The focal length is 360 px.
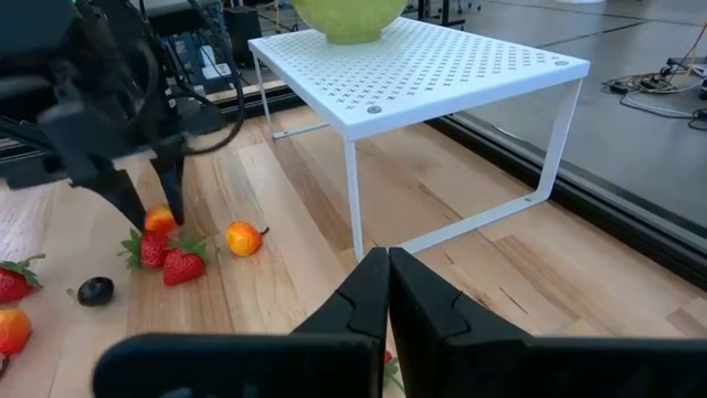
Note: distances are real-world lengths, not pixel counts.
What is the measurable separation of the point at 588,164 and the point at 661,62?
219.0 centimetres

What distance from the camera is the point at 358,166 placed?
1.484 feet

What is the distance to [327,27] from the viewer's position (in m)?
0.38

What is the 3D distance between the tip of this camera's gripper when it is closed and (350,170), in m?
0.15

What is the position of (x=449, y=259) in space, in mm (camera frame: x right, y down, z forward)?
(82, 53, 314)

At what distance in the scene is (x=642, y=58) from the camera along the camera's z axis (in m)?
3.43

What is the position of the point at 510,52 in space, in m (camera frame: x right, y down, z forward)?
(0.144, -0.136, 0.330)

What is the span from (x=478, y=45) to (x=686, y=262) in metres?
0.26

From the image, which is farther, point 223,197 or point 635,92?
point 635,92

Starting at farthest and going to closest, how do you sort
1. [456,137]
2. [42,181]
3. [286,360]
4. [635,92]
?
1. [635,92]
2. [456,137]
3. [42,181]
4. [286,360]

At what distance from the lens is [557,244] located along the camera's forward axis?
319mm

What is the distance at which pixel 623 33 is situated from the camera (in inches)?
158.51

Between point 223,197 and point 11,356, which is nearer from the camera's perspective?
point 11,356

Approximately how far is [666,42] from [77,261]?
16.570 ft

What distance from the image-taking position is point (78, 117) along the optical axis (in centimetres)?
25.4

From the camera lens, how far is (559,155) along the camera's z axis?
34.6 centimetres

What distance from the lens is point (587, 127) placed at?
242.3cm

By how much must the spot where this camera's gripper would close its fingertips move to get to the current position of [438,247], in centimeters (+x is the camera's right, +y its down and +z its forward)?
(6.4, 2.5, 21.8)

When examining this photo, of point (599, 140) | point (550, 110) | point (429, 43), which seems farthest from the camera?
point (550, 110)

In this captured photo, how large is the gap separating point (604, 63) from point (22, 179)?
4311 mm

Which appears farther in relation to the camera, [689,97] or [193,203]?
[689,97]

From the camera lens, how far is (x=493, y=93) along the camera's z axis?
10.53 inches

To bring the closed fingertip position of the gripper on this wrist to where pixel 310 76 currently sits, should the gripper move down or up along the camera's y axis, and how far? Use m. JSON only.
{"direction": "up", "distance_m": 0.126}

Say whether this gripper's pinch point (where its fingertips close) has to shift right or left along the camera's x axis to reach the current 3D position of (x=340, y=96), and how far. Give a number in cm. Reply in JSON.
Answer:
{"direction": "left", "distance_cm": 2.2}

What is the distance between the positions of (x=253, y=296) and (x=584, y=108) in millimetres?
3078

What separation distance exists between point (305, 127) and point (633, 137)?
8.329 feet

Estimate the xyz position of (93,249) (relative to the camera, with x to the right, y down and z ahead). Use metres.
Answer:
(-0.266, 0.051, 0.359)
